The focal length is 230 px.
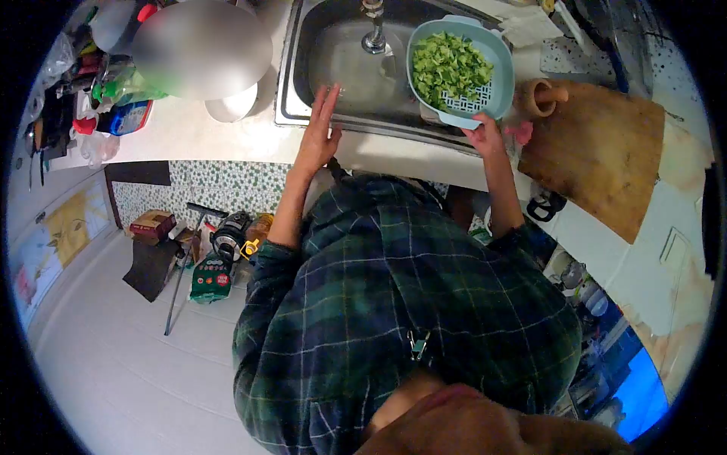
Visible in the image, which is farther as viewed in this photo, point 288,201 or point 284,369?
point 288,201

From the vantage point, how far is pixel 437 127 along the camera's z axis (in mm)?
631

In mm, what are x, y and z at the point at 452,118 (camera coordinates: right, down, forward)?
(184, -217, 437)

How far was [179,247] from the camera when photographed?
1203 mm

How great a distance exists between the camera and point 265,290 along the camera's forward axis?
0.985ft

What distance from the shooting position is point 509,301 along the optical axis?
0.655 ft

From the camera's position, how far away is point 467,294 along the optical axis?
8.31 inches

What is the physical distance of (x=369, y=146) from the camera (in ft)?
1.84

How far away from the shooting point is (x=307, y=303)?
0.24 meters

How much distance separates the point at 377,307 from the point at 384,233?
101 millimetres

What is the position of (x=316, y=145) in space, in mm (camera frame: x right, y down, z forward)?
(-83, -128, 375)

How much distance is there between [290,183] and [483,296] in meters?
0.34

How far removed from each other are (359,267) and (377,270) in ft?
0.07

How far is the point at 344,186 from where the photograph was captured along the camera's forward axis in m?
0.44

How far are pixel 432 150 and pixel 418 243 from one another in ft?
1.31

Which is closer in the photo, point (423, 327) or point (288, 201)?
point (423, 327)

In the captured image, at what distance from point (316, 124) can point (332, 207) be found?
5.88 inches

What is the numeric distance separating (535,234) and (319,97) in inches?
60.23

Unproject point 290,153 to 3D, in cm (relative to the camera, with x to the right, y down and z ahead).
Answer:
(-17.5, -16.0, 51.1)

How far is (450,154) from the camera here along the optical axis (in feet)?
1.94
